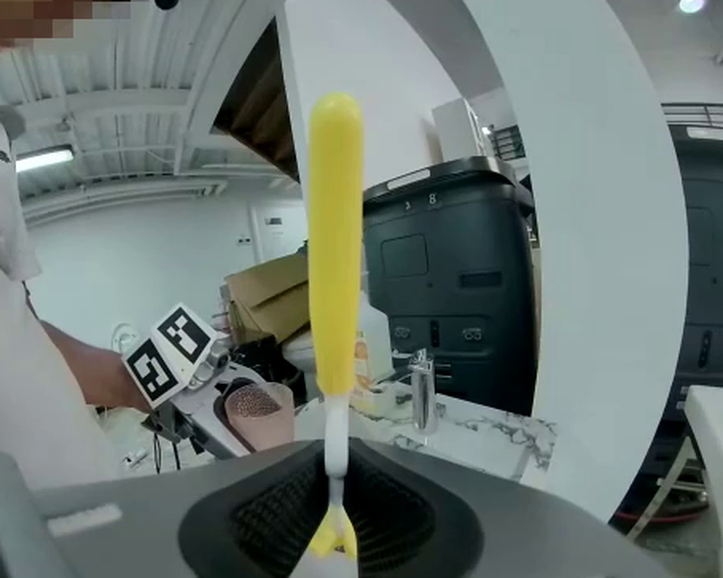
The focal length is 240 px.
how far past the brush located at (335,230) is pixel (502,124), depth-wise
In inches, please. No need to be exact.
165

how far past the cup located at (254,403) is pixel (147,258), depth-wise
In inches, please. No need to be exact.
89

how far past pixel (276,397) is pixel (406,204), depth-wise
In inches, please. No need to be exact.
18

